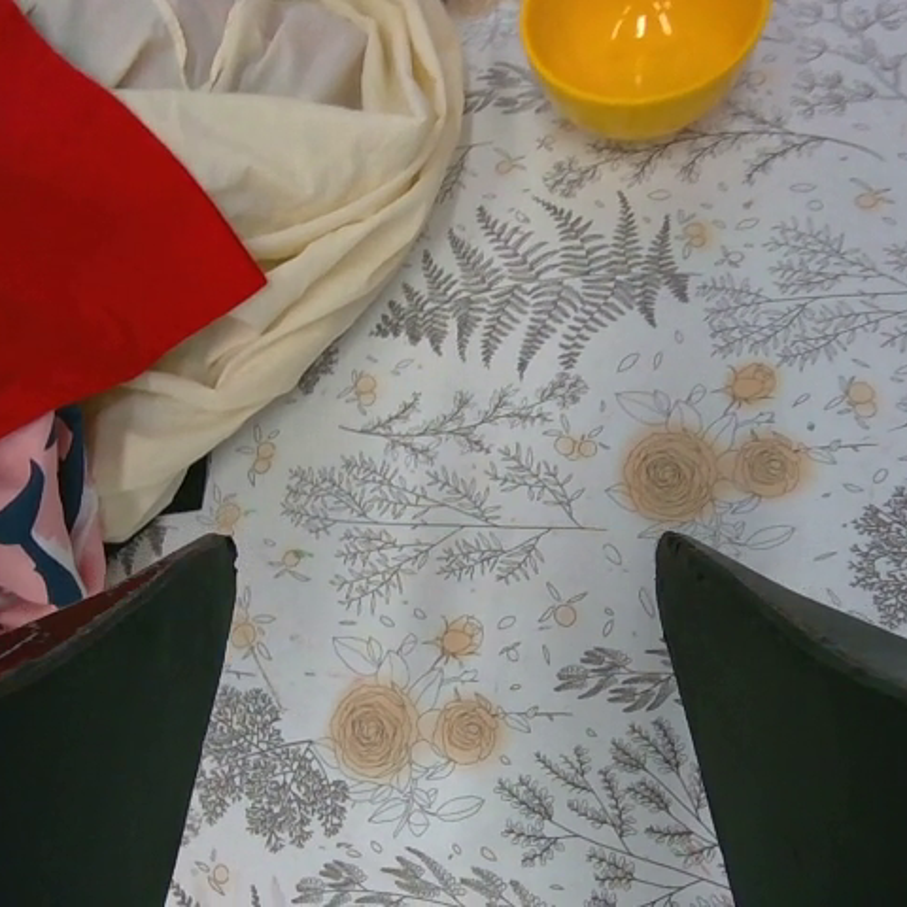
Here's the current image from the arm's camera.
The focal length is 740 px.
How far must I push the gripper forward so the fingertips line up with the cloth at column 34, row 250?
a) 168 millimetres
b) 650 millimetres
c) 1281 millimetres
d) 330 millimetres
a) 168 millimetres
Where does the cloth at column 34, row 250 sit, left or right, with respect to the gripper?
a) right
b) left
b) left
